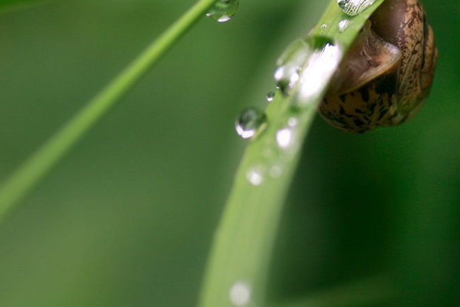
the small water droplet near (290, 65) further than 10 centimetres from cam
Return JSON.
=> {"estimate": false}
depth from camera for the water droplet near (317, 74)
(Unit: centimeters) Return JSON.
=> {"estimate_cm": 7.3}
Do you think the snail shell near (384, 69) or pixel (442, 187) is closer to the camera? Return JSON.
=> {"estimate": "snail shell near (384, 69)"}
Say the depth of pixel (288, 67). (Unit: centimeters) Return JSON.
=> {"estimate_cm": 7.4}
I want to know how far pixel (265, 153) is from the camera. (Unit: centimeters) Return JSON.
=> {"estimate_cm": 7.1}
How far apart are the snail shell near (384, 69) and the small water droplet near (290, 65) in real space, point to point? (Unit: centimeters) Return JSON.
=> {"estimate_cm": 1.6}
Could you estimate how far pixel (399, 23) is from the camera? (Unit: centimeters) Return JSON.
=> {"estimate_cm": 8.8}
